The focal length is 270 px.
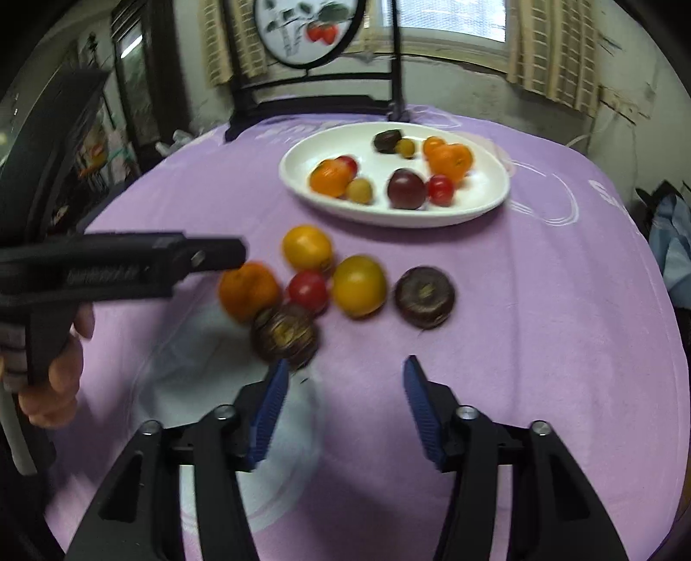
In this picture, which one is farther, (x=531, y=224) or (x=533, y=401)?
(x=531, y=224)

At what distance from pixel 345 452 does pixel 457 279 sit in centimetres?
14.6

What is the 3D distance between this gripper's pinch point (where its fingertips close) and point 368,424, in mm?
38

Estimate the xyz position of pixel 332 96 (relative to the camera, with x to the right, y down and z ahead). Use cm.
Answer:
(-2.8, -37.2, 39.9)

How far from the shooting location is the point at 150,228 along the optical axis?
277 millimetres

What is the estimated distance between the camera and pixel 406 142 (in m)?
0.30

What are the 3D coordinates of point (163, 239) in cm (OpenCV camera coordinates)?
(-6.2, -1.9, 7.3)

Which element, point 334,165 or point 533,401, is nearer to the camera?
point 533,401

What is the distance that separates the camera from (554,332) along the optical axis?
15.1 centimetres

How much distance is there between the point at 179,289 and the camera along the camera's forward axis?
8.13 inches

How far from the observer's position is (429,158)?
253 millimetres

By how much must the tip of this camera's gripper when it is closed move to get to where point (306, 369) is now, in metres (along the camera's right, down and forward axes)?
(-0.026, 0.010, 0.029)

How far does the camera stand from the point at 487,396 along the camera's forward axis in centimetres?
13.6

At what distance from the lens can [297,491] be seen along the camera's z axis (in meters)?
0.11

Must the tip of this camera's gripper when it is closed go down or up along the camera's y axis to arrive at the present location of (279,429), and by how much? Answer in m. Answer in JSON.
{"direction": "down", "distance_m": 0.042}

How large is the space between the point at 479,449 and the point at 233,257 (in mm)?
136

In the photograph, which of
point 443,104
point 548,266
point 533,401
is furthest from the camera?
point 443,104

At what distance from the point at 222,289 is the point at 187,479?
0.426 ft

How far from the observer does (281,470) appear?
0.12 meters

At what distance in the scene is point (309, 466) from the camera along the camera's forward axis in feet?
0.40

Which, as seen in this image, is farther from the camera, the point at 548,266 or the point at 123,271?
the point at 548,266

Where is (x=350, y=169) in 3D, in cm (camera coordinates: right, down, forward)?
(0.3, -12.1, 23.8)

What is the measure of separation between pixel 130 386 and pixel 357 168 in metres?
0.30

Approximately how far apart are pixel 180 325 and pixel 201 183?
256 millimetres

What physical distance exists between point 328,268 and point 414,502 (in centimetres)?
16.1

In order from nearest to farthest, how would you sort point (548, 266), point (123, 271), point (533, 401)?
point (123, 271)
point (533, 401)
point (548, 266)

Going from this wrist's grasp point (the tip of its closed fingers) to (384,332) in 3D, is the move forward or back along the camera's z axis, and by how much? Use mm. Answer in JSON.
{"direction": "forward", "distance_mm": 42}
